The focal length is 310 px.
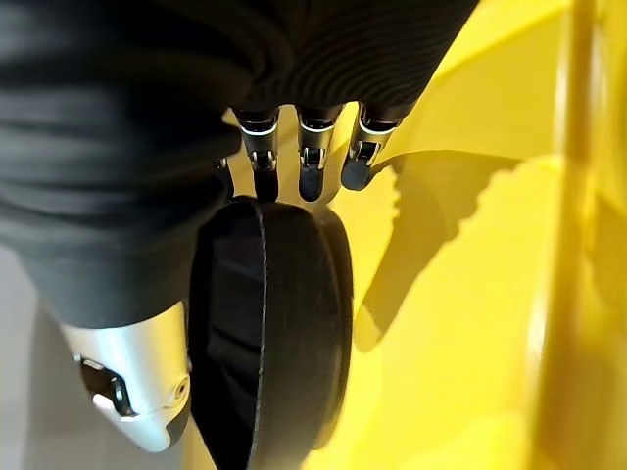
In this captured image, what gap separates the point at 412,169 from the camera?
0.16 m

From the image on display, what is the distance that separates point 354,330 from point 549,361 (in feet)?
0.32

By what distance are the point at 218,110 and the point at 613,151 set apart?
0.12 m

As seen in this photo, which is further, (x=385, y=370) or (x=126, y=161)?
(x=385, y=370)

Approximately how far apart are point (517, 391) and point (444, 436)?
40 mm

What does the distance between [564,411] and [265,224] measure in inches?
5.53

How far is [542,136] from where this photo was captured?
11.4cm

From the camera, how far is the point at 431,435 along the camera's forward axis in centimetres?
14.0

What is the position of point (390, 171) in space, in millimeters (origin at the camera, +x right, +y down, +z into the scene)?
(51, -43, 172)

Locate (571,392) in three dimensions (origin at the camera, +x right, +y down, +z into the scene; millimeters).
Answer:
(90, 47, 101)

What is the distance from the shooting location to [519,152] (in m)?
0.12

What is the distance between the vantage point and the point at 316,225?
192mm

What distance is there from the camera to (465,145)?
0.14m

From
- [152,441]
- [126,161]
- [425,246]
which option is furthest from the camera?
[425,246]

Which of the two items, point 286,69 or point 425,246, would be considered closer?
point 286,69

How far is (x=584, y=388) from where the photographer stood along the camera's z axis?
0.10 meters

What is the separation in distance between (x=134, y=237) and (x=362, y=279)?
14.7 cm

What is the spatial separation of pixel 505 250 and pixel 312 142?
9.5cm

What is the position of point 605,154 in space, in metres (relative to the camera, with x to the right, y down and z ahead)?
(0.100, -0.031, 0.100)

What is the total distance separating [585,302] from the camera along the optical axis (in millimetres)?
101

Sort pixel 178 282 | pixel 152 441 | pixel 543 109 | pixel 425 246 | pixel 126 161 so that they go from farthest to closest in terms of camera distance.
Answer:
1. pixel 425 246
2. pixel 543 109
3. pixel 152 441
4. pixel 178 282
5. pixel 126 161

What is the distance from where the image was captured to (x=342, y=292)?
199mm

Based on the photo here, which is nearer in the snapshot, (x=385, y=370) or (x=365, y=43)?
(x=365, y=43)
